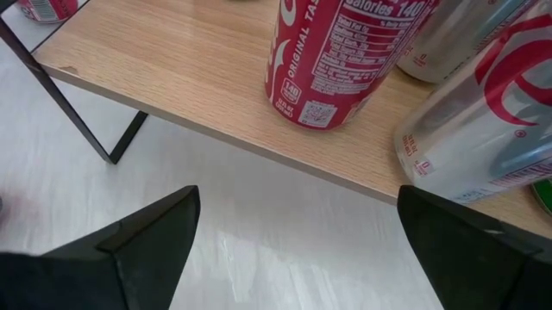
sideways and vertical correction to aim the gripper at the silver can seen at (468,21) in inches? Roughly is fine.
4 in to the right; 3 in up.
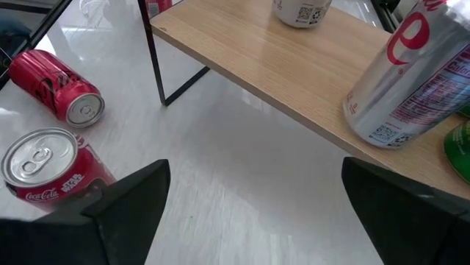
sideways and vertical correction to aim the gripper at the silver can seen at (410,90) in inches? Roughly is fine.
4 in to the right; 1 in up.
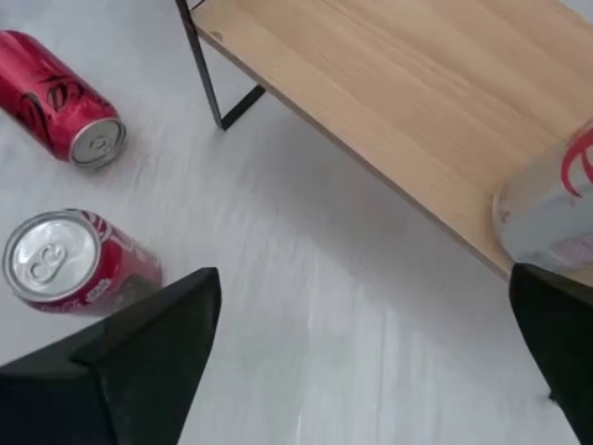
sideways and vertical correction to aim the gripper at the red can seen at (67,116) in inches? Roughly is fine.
9 in to the left; 1 in up.
